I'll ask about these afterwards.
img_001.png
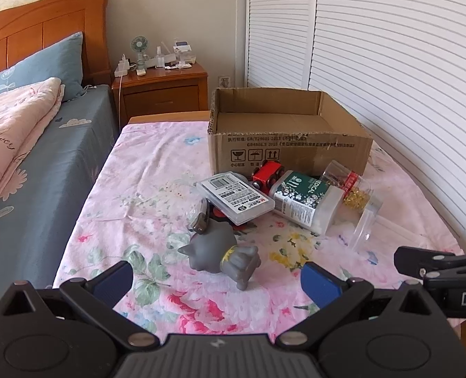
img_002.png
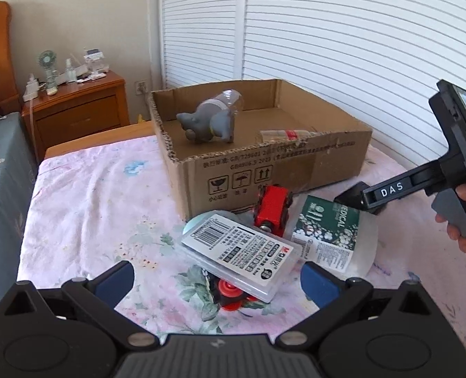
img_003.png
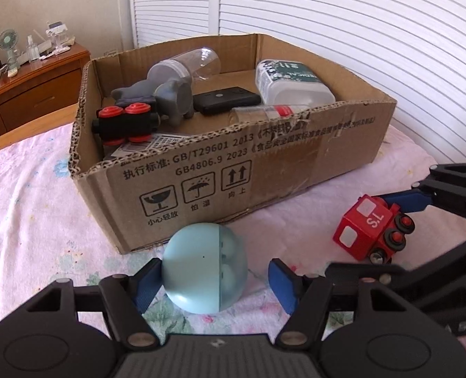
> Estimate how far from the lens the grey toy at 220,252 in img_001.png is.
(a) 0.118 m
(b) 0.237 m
b
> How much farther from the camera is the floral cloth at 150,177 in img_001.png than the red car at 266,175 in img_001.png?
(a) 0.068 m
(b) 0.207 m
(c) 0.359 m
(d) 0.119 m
a
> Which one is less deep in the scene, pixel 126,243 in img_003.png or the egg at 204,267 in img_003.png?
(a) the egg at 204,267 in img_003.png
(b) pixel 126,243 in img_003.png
a
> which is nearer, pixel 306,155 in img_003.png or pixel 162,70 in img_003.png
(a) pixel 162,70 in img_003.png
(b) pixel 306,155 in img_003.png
b
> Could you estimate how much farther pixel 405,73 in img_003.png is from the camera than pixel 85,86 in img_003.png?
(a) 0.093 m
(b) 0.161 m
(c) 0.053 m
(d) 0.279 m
b
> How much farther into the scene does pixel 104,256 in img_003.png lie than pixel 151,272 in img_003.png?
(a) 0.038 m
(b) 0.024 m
a
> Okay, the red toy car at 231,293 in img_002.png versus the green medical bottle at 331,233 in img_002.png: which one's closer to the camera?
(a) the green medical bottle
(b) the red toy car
b
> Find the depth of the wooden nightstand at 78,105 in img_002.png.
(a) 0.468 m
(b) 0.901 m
b
